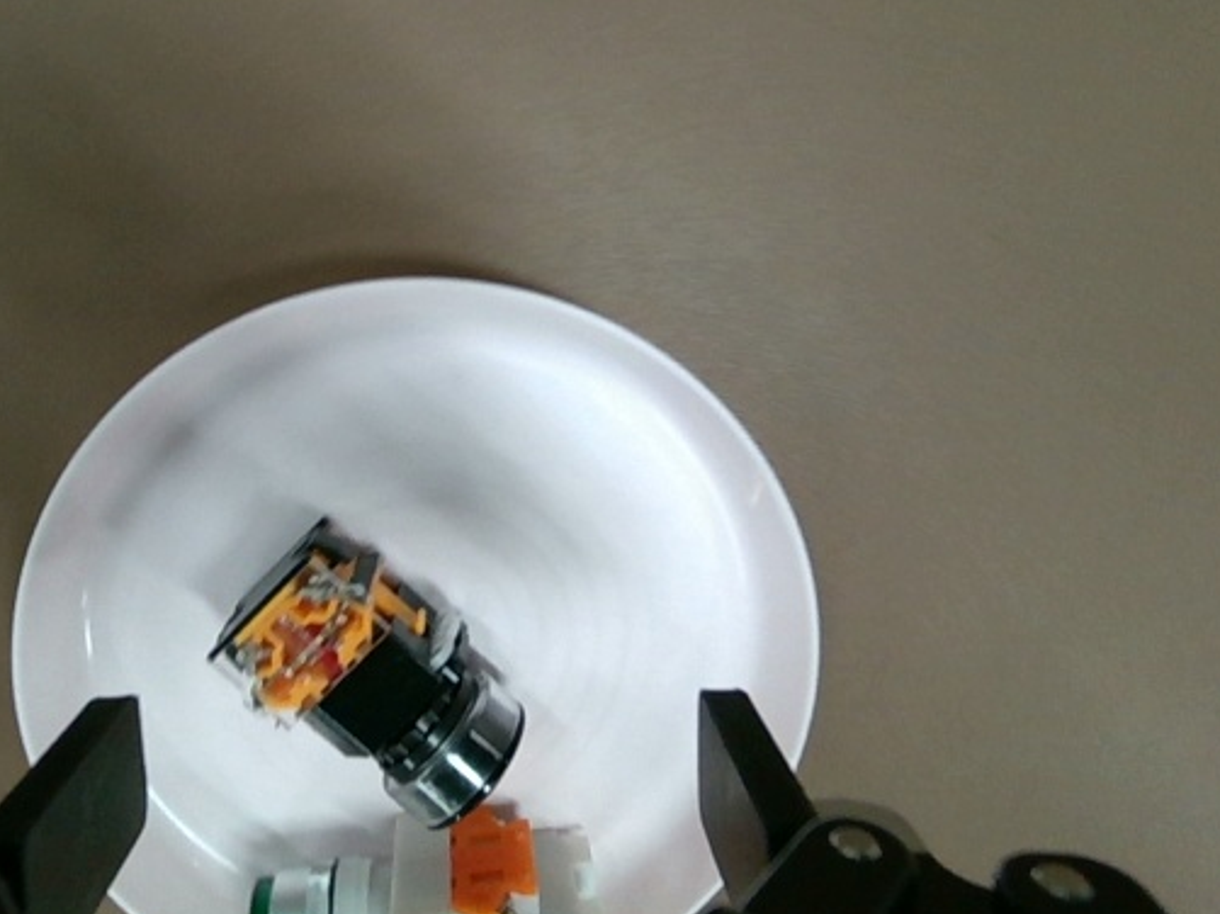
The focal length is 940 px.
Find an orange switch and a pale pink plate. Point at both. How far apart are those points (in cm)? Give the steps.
Orange switch: at (356, 667), depth ≈ 20.0 cm
Pale pink plate: at (501, 438), depth ≈ 22.0 cm
Gap in the image plane ≈ 5.7 cm
Depth gap = 22.0 − 20.0 = 2.0 cm
Distance = √(gap in the image plane² + depth gap²) = √(5.7² + 2.0²) = 6.0 cm
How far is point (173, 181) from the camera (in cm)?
21.0
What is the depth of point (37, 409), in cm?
21.7
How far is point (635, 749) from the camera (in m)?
0.24
